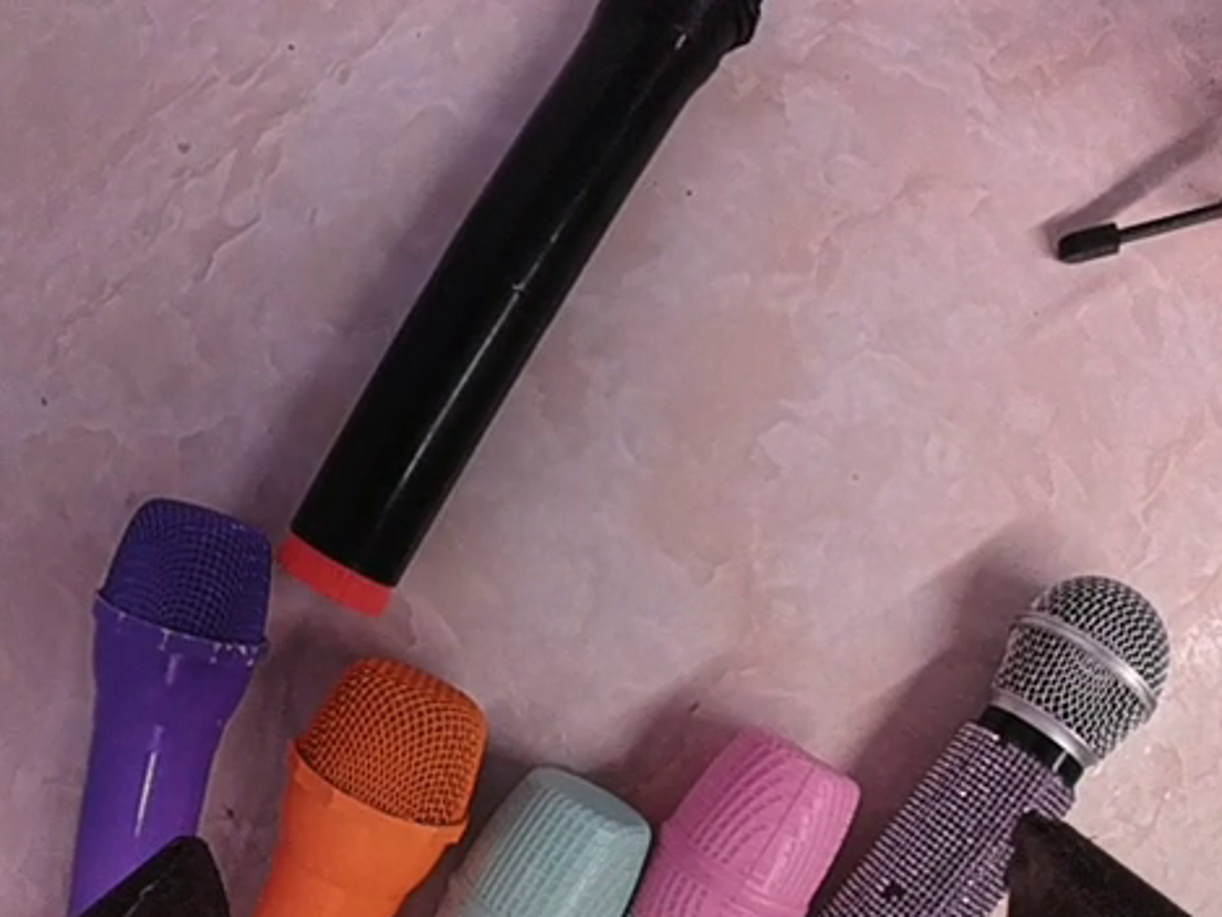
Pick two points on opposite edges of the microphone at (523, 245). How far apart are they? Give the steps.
Real span: about 3.4 cm
Endpoints: (469, 211), (575, 278)
Span in pixels = sqrt((575 - 469)^2 + (278 - 211)^2) = 125 px
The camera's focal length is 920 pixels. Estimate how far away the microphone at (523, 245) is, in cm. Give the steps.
Depth = focal length * real span / span in pixels = 920 * 3.4 / 125 = 25.0 cm
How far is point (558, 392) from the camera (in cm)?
26.9
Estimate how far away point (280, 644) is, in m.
0.250
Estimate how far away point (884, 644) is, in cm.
26.2
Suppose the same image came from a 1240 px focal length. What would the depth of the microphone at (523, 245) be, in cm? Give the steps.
Depth = focal length * real span / span in pixels = 1240 * 3.4 / 125 = 33.7 cm
